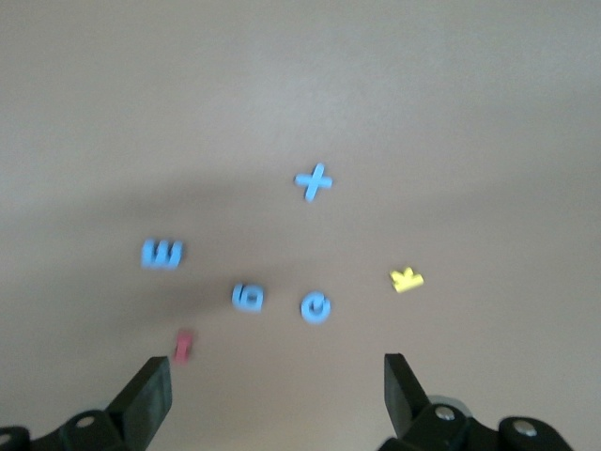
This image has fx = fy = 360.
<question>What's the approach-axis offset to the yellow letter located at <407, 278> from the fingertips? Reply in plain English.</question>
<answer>The forward distance from the fingertips along the approach axis to the yellow letter located at <407, 278> is 0.233 meters.</answer>
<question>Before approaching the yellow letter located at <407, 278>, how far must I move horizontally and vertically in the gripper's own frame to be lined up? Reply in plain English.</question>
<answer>In the end effector's frame, pointing the fingers straight at the yellow letter located at <407, 278> calls for a shift of 0.128 meters to the right and 0.024 meters down.</answer>
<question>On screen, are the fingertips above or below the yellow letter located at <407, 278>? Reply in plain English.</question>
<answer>The fingertips appear below the yellow letter located at <407, 278> in the image.</answer>
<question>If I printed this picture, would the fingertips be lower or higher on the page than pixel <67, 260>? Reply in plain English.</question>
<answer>The fingertips are lower in the picture.</answer>
